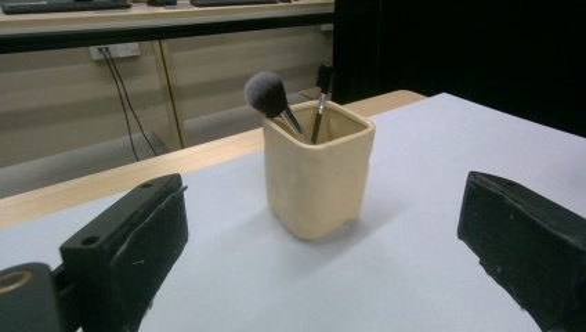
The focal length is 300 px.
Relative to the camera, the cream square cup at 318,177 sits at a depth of twenty-four centimetres.
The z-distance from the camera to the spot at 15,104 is one hundred four centimetres.
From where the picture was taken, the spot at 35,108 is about one hundred eight centimetres away.
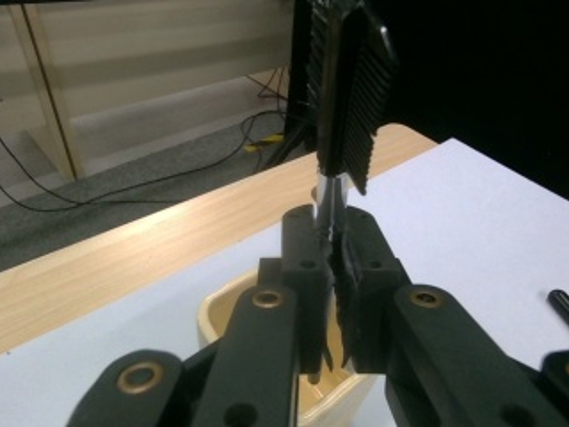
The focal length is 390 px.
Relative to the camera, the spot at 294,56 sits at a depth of one hundred twenty-nine centimetres.
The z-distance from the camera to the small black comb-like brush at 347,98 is eight centimetres.
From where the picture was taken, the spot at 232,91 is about one hundred ninety-five centimetres away.
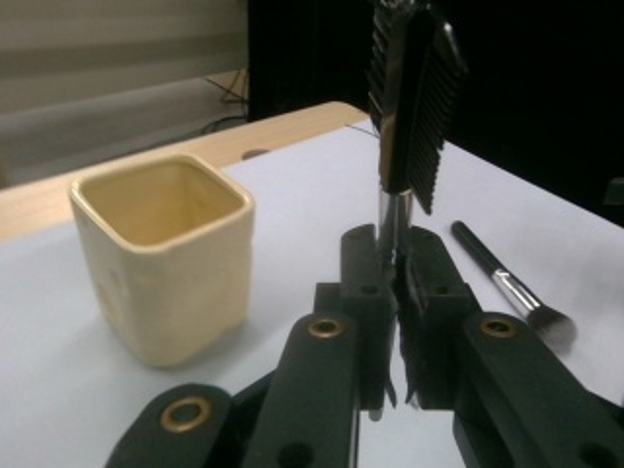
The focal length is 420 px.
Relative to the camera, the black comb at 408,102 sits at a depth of eight centimetres.
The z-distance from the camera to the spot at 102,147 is one hundred sixty-six centimetres.
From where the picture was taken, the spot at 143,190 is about twenty-eight centimetres away.
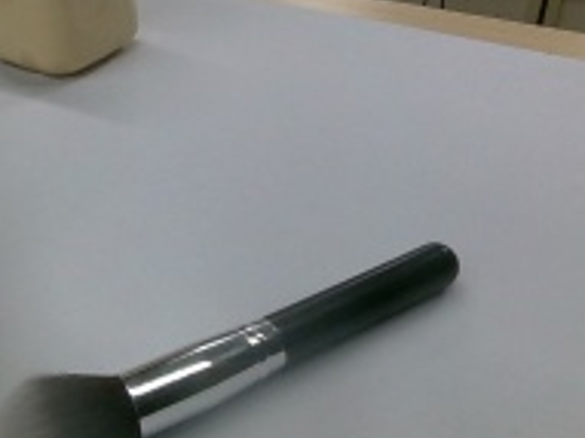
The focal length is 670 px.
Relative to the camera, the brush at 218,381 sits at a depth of twenty centimetres.
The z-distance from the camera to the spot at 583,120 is thirty-five centimetres.
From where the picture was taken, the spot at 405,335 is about twenty-three centimetres away.
